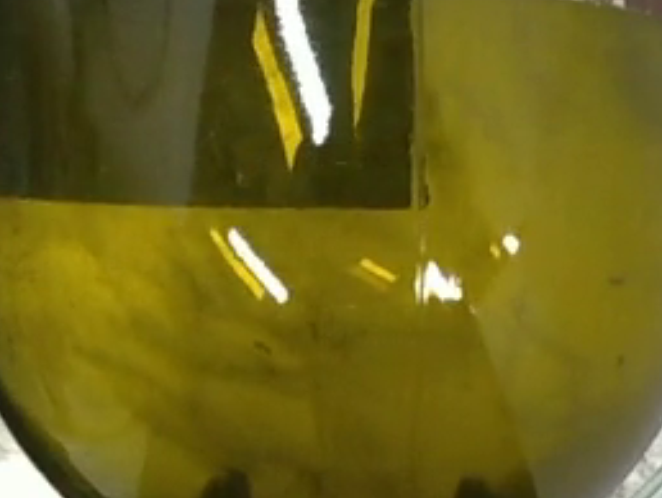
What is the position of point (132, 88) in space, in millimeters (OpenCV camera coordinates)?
(-15, -12, 81)

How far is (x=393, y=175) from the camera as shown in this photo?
78 millimetres

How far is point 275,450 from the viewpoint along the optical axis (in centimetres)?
8.5

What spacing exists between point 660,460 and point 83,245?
348 millimetres

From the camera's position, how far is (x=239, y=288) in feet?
0.27

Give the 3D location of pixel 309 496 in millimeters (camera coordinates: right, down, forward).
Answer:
(-2, 21, 86)

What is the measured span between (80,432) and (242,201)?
2.6 cm

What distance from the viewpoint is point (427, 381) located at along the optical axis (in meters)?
0.08

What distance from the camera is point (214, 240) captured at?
81 millimetres

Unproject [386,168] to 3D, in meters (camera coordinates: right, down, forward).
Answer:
(0.004, -0.006, 0.077)

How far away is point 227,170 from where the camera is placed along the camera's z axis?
0.261 ft

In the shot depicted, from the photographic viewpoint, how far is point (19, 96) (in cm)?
8.6

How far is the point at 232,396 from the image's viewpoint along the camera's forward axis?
0.08 m

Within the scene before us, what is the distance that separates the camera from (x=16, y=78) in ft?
0.28

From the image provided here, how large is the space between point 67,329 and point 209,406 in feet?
0.04
